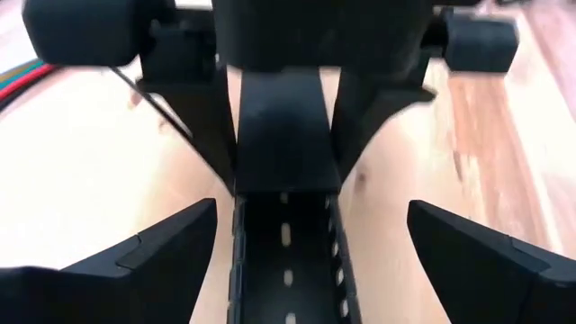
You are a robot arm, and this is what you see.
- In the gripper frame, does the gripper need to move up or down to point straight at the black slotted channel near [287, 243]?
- Down
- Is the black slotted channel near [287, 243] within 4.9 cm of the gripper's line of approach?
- Yes
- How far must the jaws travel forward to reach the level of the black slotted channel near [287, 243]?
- 2.3 cm
